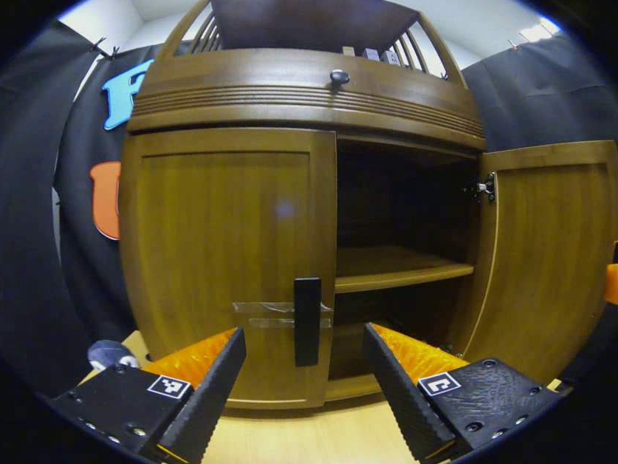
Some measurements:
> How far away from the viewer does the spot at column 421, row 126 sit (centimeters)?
27.1 centimeters
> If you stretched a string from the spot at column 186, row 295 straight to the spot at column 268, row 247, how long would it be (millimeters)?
125 millimeters
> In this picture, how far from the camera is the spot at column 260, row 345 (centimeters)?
27.7 centimeters
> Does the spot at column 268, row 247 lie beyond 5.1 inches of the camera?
yes
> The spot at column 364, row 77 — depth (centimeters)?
25.4 centimeters
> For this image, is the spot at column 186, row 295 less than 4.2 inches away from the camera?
no
